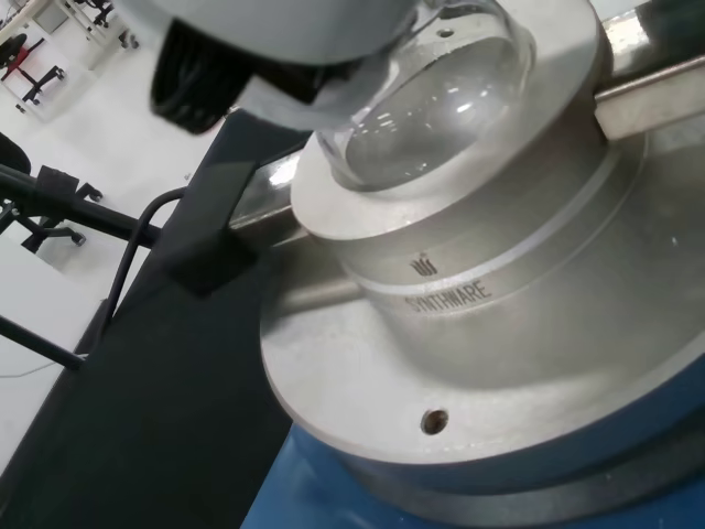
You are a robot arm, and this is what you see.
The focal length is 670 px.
estimated depth of the metal block @ (486, 276) (cm): 13.3
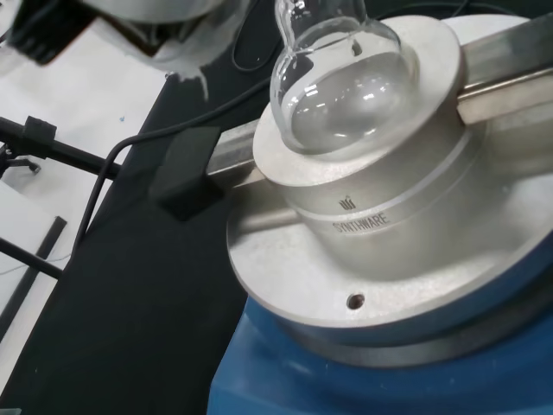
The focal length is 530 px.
estimated depth of the blue heater @ (415, 258) (cm): 15.8
